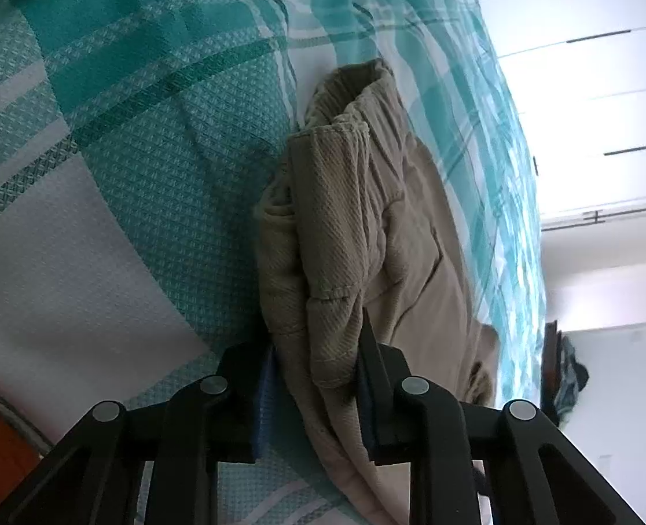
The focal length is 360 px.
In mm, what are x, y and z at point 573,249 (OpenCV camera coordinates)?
(2219, -56, 2599)

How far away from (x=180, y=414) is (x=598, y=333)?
10.010 feet

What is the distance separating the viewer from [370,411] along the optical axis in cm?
7.7

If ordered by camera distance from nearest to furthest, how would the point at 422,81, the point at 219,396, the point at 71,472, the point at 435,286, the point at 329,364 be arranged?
1. the point at 71,472
2. the point at 219,396
3. the point at 329,364
4. the point at 435,286
5. the point at 422,81

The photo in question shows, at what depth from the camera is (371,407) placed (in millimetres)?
77

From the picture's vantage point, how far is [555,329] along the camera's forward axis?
197.3 cm

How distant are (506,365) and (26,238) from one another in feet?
2.28

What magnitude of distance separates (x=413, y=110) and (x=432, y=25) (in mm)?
225

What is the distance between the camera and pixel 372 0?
0.27 metres

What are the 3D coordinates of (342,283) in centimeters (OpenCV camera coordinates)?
(0.5, 0.6, 9.6)

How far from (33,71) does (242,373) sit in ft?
0.31

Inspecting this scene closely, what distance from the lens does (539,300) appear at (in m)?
1.16

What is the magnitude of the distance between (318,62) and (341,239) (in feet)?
0.42

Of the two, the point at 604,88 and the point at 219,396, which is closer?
the point at 219,396

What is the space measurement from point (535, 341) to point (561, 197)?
1.64 m

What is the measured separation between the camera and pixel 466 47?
59.3 centimetres

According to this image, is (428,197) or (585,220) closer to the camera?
(428,197)

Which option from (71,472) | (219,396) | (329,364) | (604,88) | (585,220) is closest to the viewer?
(71,472)

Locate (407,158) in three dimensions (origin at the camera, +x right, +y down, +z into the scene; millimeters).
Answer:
(49, -59, 195)

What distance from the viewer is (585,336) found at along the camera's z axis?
219.5cm

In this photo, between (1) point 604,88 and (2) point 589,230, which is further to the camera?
(2) point 589,230

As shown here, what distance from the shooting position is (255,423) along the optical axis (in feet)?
0.23

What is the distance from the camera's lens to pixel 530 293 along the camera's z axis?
92.8 centimetres
